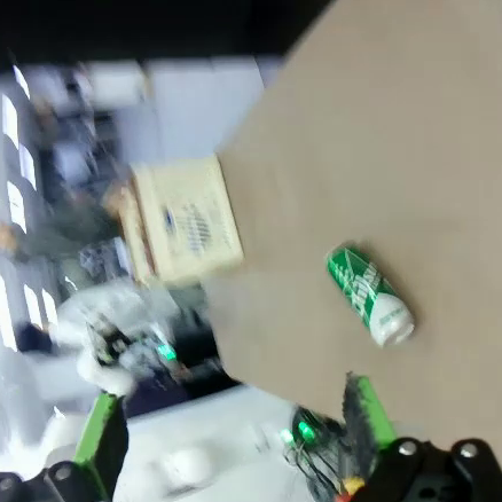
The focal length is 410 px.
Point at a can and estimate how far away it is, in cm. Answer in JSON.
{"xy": [367, 289], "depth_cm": 46.3}
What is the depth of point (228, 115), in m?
2.192
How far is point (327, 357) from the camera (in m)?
0.660
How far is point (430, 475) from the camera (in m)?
0.088
